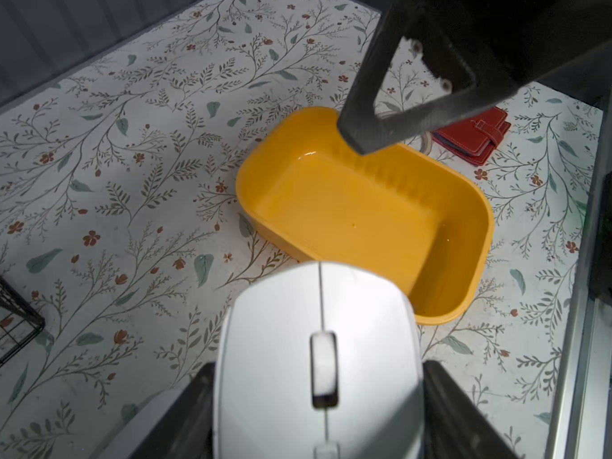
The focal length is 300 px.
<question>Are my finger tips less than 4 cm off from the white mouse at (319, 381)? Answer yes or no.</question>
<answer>yes</answer>
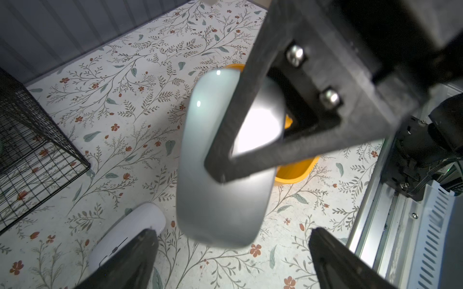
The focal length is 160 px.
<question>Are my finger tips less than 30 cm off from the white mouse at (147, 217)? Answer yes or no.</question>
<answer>yes</answer>
